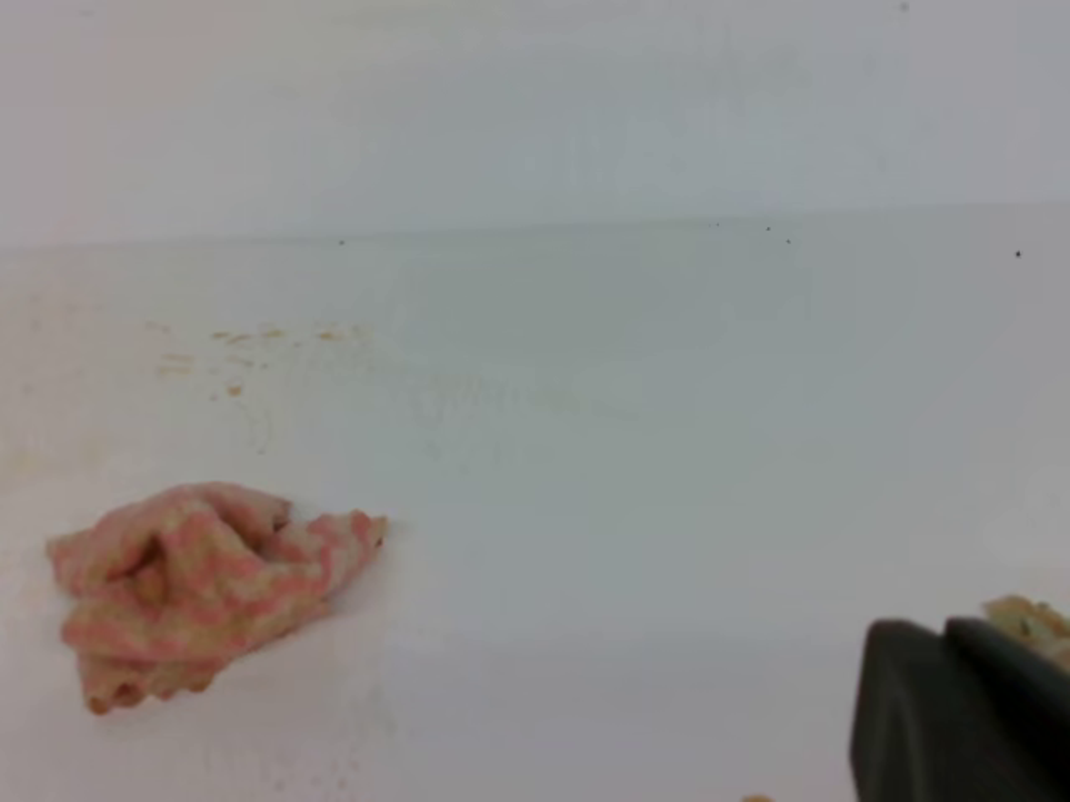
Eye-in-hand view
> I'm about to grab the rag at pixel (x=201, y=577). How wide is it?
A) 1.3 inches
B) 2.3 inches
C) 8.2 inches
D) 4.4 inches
B)
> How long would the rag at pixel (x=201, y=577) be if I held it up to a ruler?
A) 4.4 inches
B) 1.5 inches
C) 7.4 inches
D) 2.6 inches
A)
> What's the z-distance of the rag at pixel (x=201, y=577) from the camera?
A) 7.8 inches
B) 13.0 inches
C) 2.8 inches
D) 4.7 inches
B)
